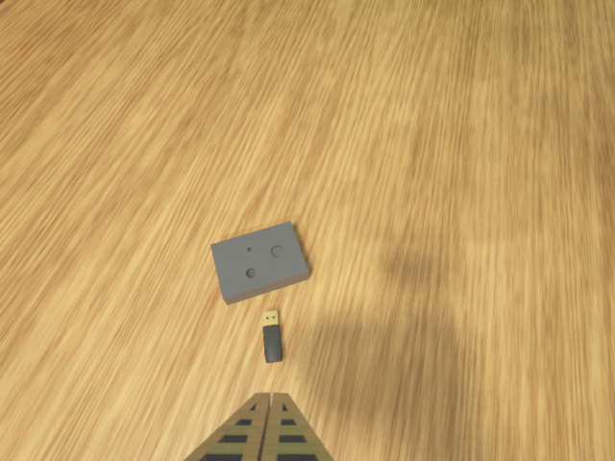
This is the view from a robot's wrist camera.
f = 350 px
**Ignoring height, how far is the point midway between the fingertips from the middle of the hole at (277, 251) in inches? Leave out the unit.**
4.7

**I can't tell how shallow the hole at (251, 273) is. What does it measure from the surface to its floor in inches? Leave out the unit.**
0.2

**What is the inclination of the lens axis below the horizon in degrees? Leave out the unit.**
63

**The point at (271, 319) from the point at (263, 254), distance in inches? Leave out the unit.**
2.1

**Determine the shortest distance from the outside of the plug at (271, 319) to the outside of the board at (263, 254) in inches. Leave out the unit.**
0.7

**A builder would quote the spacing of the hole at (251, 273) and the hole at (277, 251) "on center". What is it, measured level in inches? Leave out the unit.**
1.1

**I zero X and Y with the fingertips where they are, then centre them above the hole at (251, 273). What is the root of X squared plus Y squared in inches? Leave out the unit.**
4.2

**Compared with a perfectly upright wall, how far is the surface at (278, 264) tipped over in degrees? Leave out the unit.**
90

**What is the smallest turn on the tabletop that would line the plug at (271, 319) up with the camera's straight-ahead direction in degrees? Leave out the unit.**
7

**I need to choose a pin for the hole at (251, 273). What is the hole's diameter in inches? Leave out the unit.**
0.3

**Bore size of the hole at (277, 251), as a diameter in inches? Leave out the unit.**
0.4

